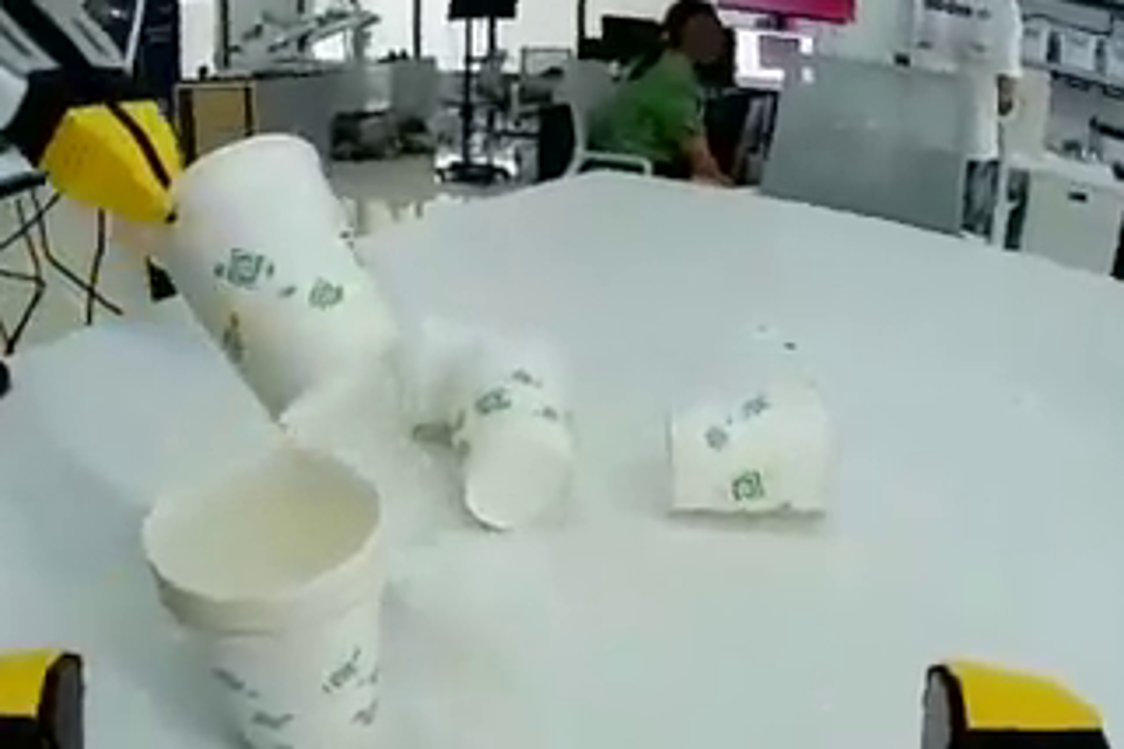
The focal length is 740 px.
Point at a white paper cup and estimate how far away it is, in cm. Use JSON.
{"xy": [264, 264], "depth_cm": 22.3}
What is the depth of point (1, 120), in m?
0.197
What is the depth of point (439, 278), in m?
0.727
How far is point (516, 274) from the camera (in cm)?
73.8
